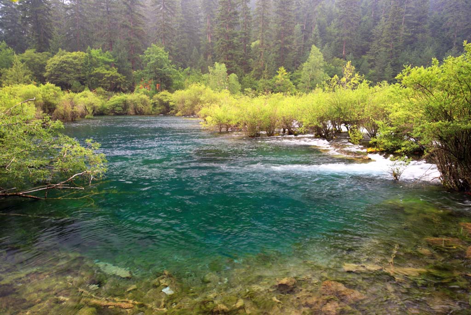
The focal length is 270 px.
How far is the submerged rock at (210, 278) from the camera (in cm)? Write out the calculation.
Opposite edges: (202, 278), (219, 278)
Real size: about 36.1 cm
Size in pixels = 219 - 202 = 17 px
Distance from the camera = focal length * real size / size in pixels = 270 * 36.1 / 17 = 573.4 cm
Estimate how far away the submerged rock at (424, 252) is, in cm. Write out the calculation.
Opposite edges: (417, 249), (432, 253)
Real size: about 39.1 cm
Size in pixels = sqrt((432 - 417)^2 + (253 - 249)^2) = 16 px
Distance from the camera = focal length * real size / size in pixels = 270 * 39.1 / 16 = 659.8 cm
